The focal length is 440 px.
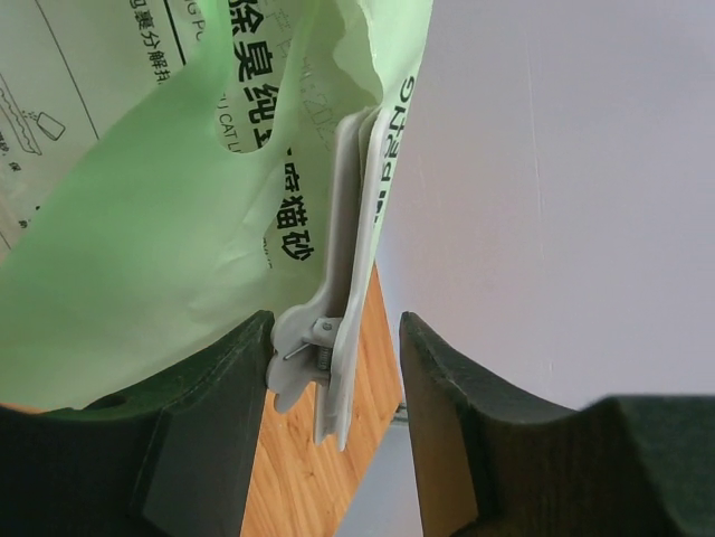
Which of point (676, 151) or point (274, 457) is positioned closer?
point (274, 457)

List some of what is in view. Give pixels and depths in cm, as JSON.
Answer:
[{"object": "grey clip", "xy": [349, 270], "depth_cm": 13.4}]

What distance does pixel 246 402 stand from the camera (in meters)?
0.110

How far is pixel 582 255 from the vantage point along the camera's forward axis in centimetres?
56.5

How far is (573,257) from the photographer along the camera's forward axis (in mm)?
571

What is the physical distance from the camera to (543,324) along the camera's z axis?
620mm

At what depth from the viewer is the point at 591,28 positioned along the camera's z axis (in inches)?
18.64

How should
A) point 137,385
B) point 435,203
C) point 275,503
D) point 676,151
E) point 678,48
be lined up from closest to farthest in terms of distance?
1. point 137,385
2. point 275,503
3. point 678,48
4. point 676,151
5. point 435,203

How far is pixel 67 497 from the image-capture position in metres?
0.048

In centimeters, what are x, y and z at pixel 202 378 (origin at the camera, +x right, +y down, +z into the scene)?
(-3.1, 2.3, 8.8)

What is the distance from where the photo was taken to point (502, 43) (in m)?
0.512

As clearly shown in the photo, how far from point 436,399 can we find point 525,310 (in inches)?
23.17

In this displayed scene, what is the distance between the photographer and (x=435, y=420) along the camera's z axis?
0.274 ft

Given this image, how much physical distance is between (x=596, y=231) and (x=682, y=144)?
128mm

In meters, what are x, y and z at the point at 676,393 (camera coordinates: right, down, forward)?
(0.436, 0.172, 0.581)

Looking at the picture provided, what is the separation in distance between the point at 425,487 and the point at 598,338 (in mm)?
596

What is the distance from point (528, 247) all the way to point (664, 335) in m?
0.204

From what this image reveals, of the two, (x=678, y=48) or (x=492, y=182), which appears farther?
(x=492, y=182)
